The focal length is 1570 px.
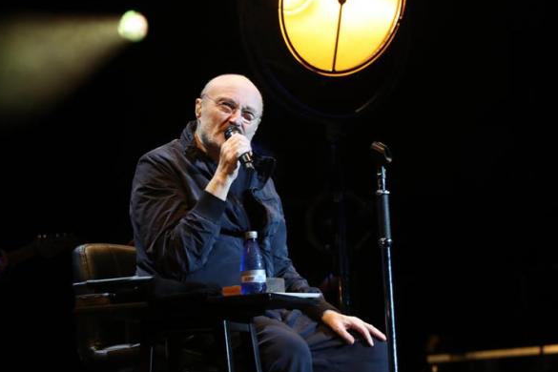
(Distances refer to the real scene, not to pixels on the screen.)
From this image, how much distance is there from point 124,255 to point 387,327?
129cm

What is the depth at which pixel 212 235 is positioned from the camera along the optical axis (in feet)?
14.8

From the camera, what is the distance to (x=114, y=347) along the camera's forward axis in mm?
5148

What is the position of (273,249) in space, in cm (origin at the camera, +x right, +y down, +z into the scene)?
(-2, 22, 545)

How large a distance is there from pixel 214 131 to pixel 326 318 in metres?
0.76

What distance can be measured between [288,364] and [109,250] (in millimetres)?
1395

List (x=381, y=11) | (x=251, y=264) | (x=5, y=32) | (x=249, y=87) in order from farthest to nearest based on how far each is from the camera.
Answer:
(x=5, y=32)
(x=381, y=11)
(x=249, y=87)
(x=251, y=264)

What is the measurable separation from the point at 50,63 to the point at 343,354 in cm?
515

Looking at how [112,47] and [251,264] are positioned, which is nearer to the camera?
[251,264]

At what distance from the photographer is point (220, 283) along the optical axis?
15.8ft

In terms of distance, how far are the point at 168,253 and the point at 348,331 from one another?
0.71 m

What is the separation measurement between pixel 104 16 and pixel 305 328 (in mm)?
5060

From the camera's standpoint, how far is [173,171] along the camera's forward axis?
4.98 metres

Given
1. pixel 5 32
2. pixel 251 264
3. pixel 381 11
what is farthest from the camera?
pixel 5 32

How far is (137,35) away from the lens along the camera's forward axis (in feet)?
31.6

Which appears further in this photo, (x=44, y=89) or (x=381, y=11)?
(x=44, y=89)

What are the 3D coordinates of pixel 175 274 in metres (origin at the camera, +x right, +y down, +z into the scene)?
(-0.30, 0.26, 4.57)

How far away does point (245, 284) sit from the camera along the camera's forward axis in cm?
408

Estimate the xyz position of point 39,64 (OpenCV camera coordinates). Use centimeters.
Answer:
(-144, -73, 949)

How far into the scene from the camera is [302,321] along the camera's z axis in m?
5.07

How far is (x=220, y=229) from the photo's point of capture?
492 cm

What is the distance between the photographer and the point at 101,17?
9630 mm

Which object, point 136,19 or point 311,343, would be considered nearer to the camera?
point 311,343
